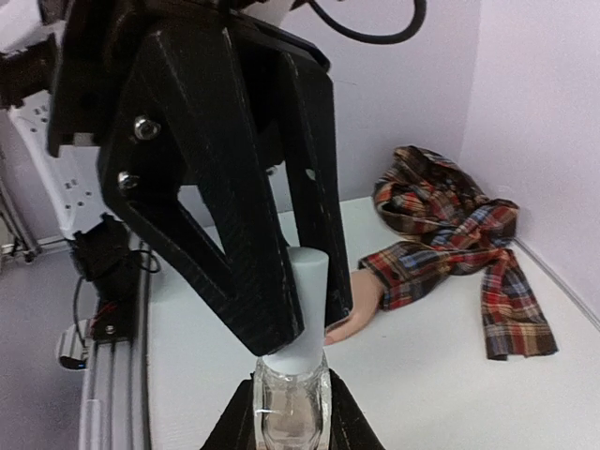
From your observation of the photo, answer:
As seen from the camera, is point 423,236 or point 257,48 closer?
point 257,48

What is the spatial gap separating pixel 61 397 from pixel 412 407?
46.2cm

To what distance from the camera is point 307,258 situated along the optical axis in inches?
2.92

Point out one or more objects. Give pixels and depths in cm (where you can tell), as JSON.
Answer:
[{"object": "small clear bottle", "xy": [289, 417]}, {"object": "plaid shirt", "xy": [448, 211], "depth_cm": 56.7}]

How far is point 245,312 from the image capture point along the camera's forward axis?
7.1 centimetres

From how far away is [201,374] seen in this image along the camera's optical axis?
1.246 ft

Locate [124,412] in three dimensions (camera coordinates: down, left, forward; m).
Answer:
(0.231, 0.209, 0.317)

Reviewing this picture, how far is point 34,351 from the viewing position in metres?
0.372

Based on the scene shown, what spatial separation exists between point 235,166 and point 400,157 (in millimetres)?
623

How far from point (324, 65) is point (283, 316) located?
10.2 centimetres

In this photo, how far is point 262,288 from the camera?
0.066 meters

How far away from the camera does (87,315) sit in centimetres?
43.8

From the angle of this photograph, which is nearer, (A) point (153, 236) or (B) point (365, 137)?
(A) point (153, 236)

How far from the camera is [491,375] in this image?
0.352m

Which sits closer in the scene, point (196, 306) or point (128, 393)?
point (128, 393)

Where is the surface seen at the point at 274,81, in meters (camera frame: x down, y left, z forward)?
(-0.043, 0.006, 0.090)

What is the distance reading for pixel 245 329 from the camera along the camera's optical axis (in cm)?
7.3

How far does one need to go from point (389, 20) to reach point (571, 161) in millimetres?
438
